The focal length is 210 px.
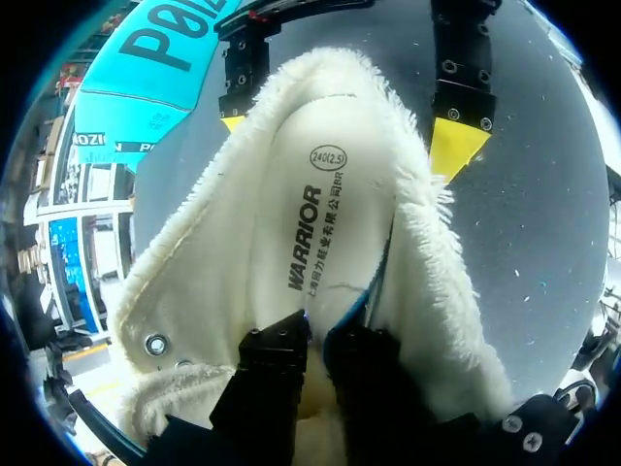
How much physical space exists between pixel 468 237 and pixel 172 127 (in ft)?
1.048

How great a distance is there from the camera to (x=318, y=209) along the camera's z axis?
0.086 m

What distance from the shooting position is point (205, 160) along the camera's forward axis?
15.8 centimetres

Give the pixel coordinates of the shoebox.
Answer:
[165,58]

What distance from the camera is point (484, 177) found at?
70mm

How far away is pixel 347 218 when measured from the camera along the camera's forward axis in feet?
0.275

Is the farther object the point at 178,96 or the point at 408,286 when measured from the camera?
the point at 178,96

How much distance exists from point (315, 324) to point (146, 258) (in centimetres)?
7.7

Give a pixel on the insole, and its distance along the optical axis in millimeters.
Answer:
(325, 214), 86 millimeters

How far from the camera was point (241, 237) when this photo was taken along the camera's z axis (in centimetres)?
8.1

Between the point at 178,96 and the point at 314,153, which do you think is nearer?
the point at 314,153

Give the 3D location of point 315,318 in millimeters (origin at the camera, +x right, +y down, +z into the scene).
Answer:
(0, 38, 92)

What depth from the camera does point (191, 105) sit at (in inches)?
6.37

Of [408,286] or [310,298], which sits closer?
[408,286]

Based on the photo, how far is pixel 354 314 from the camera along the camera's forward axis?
0.086 meters

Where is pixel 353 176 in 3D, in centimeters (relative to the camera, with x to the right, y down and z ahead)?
(1.5, -2.6, 8.0)

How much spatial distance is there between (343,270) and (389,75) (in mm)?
110

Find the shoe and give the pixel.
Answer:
[194,282]

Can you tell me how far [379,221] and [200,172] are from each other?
0.552 ft

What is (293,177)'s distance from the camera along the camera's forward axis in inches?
3.39
